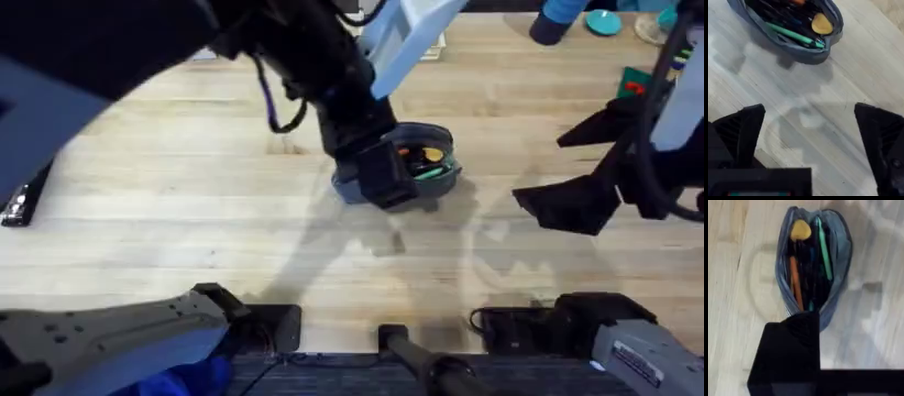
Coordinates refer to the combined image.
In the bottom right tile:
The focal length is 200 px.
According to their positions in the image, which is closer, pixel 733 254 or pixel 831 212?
pixel 831 212

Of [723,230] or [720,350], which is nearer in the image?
[723,230]

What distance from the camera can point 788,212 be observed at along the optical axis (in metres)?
0.315

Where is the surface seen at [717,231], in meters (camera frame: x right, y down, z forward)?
(-0.165, -0.125, 0.385)

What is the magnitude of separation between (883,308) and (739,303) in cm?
28.9

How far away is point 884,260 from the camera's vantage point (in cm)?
38.8

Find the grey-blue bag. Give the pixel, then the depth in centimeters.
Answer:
[837, 249], 33.4 centimeters

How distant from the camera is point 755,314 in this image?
0.402 m

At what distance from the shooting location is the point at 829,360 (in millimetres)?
412

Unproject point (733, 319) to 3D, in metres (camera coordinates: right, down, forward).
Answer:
(-0.142, 0.044, 0.404)

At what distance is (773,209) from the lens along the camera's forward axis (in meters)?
0.379

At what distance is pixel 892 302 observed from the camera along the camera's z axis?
39.7cm

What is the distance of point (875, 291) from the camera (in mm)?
395

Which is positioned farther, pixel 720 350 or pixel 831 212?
pixel 720 350

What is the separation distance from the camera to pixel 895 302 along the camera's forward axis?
39.7 centimetres

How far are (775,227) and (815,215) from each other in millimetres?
83

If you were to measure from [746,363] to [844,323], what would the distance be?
21.6cm

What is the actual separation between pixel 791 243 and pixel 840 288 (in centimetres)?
12.5
